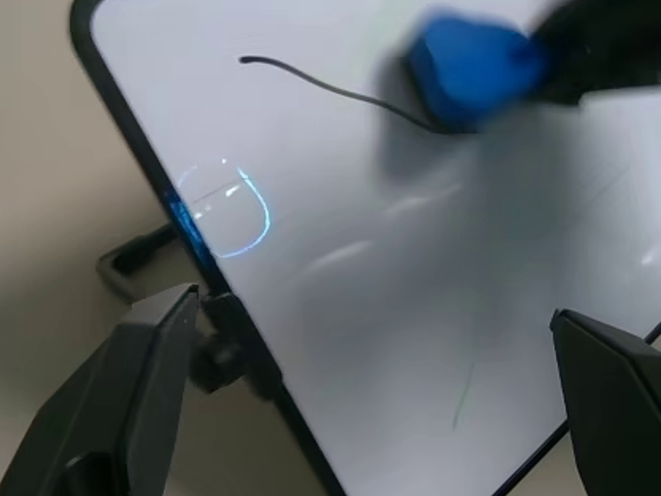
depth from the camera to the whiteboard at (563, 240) The depth is 24.6 cm.
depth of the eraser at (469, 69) The depth is 19.7 cm.
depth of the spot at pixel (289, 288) The depth is 18.1 cm.
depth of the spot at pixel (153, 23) The depth is 15.7 cm.
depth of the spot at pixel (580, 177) The depth is 24.9 cm.
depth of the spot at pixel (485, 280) The depth is 22.5 cm.
